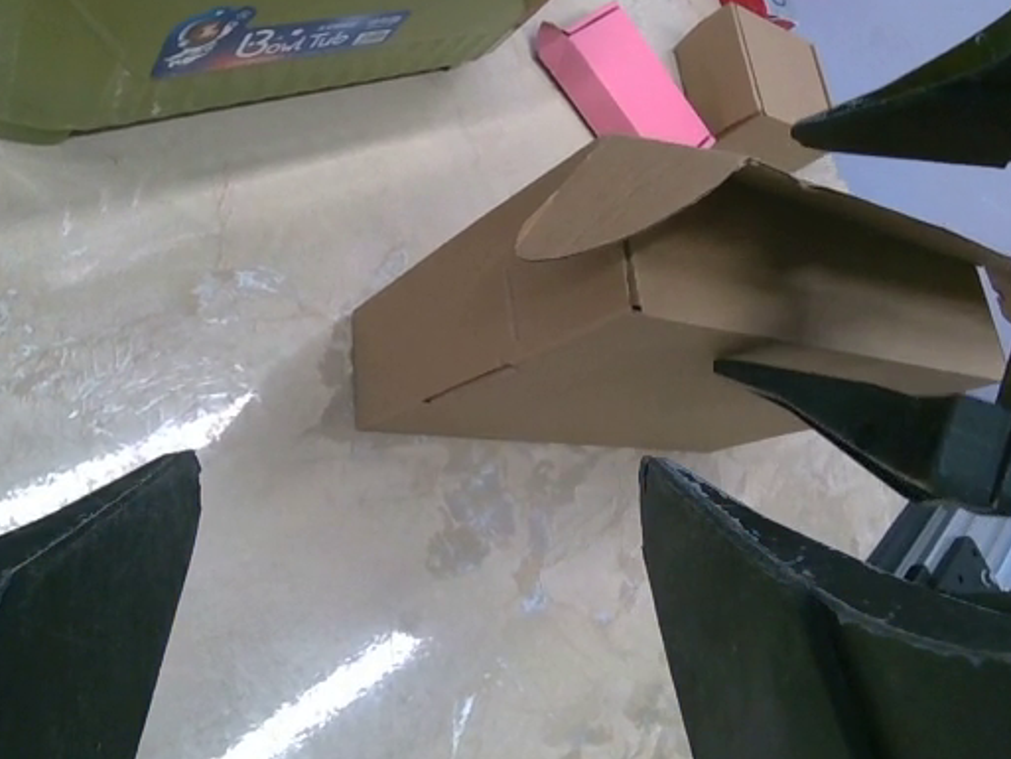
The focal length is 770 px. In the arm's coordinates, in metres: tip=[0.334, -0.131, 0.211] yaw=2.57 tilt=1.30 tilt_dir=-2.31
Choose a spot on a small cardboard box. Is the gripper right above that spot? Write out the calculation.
Small cardboard box: at (574, 318)
Spot straight below the gripper: (175, 576)
Offset right in the picture ≈ 0.078 m
Offset up in the picture ≈ 0.069 m
Picture right, in the arm's axes = (cos(yaw), sin(yaw)) = (cos(2.57), sin(2.57)) = (-0.841, 0.541)
Picture up, in the arm's axes = (-sin(yaw), cos(yaw)) = (-0.541, -0.841)
Move = offset right · picture right + offset up · picture up = 0.078 · (-0.841, 0.541) + 0.069 · (-0.541, -0.841) = (-0.103, -0.016) m
Target = tip + move = (0.334, -0.131) + (-0.103, -0.016) = (0.231, -0.147) m
Length of the move = √((-0.103)² + (-0.016)²) = 0.104 m
Lined up (within 0.02 m)? 0.104 ≥ 0.02, so no
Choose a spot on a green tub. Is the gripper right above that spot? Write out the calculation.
Green tub: at (48, 0)
Spot straight below the gripper: (175, 576)
Offset right in the picture ≈ -0.087 m
Offset up in the picture ≈ 0.153 m
Picture right, in the arm's axes = (cos(yaw), sin(yaw)) = (cos(2.57), sin(2.57)) = (-0.841, 0.541)
Picture up, in the arm's axes = (-sin(yaw), cos(yaw)) = (-0.541, -0.841)
Move = offset right · picture right + offset up · picture up = -0.087 · (-0.841, 0.541) + 0.153 · (-0.541, -0.841) = (-0.010, -0.176) m
Target = tip + move = (0.334, -0.131) + (-0.010, -0.176) = (0.324, -0.307) m
Length of the move = √((-0.010)² + (-0.176)²) = 0.176 m
Lined up (within 0.02 m)? 0.176 ≥ 0.02, so no
